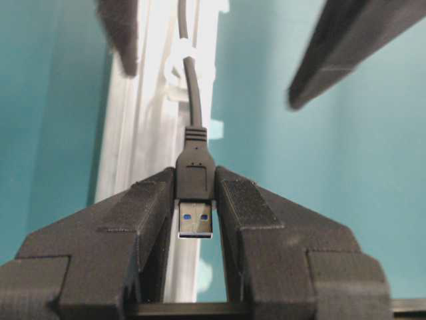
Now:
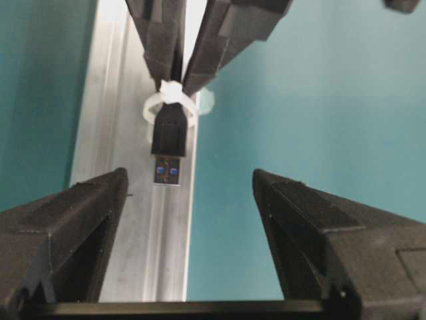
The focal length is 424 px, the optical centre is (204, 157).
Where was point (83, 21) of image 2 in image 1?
[84, 195]
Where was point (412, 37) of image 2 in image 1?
[410, 197]
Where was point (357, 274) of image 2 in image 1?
on the gripper
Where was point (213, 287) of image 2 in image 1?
out of view
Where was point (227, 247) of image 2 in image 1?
out of view
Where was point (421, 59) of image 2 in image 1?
[419, 221]
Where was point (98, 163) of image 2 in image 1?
out of view
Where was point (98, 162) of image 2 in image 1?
out of view
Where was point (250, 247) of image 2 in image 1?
out of view
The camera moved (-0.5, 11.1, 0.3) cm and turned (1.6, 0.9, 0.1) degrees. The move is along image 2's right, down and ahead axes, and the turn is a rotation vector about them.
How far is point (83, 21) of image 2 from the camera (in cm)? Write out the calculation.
Same point in image 1: (84, 195)
Lens distortion: small
With the camera's turn undone = (84, 195) rotated by (-1.6, -0.9, -0.1) degrees = (76, 207)
Parallax in y = 207 - 21 = 186 px
Pixels from centre = 207 - 157 = 50 px
Depth = (focal length * move down - pixels from centre * move ahead) / parallax = (424 * 11.1 - 50 * 0.3) / 186 = (4706.4 - 15) / 186 = 4691.4 / 186 = 25.2 cm
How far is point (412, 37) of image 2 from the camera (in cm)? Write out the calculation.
Same point in image 1: (410, 197)
Lens distortion: small
With the camera's turn undone = (410, 197) rotated by (-1.6, -0.9, -0.1) degrees = (403, 208)
Parallax in y = 208 - 37 = 171 px
Pixels from centre = 208 - 157 = 51 px
Depth = (focal length * move down - pixels from centre * move ahead) / parallax = (424 * 11.1 - 51 * 0.3) / 171 = (4706.4 - 15.3) / 171 = 4691.1 / 171 = 27.4 cm
